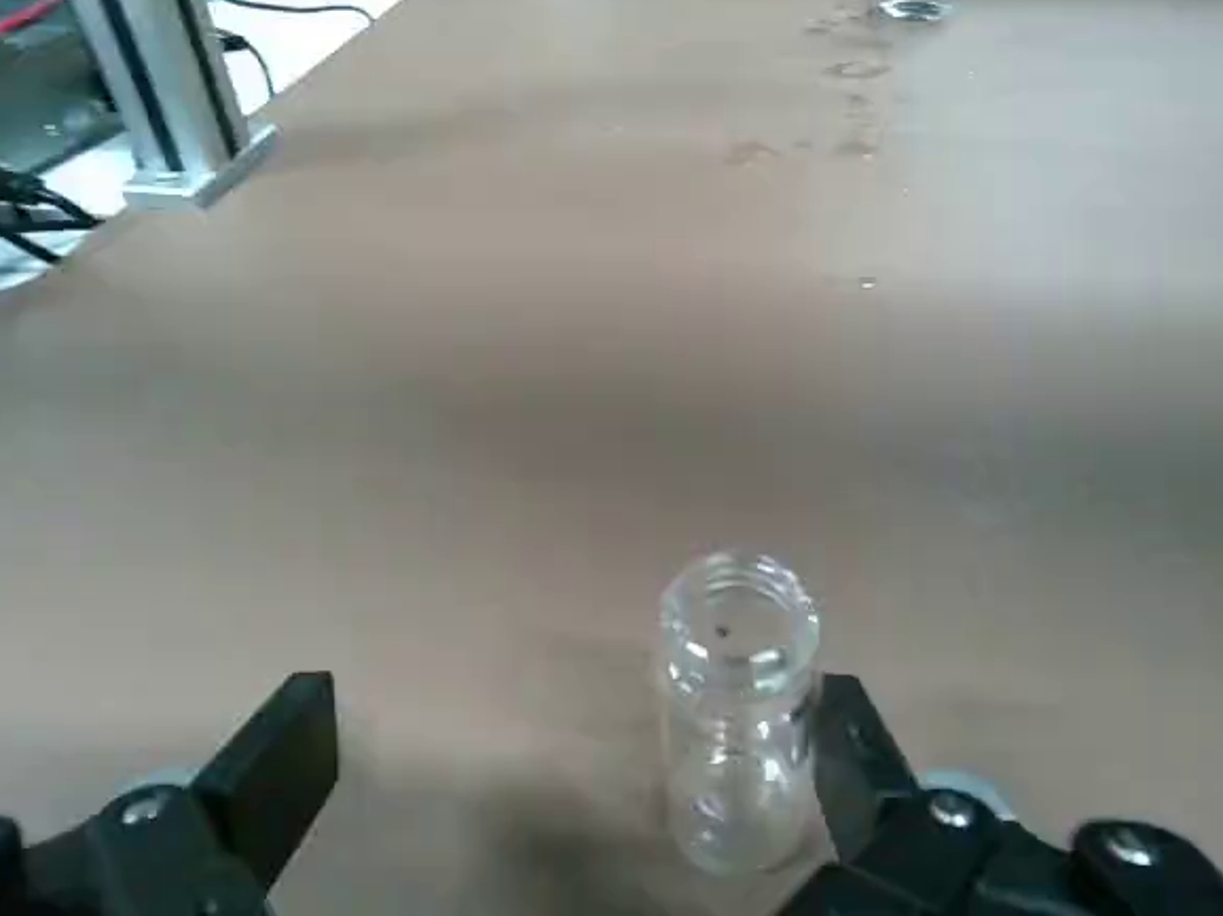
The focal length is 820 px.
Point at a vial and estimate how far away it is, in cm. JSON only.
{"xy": [741, 716], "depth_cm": 14.8}
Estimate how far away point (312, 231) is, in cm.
36.7
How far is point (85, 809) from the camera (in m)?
0.176
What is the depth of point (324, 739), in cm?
13.6
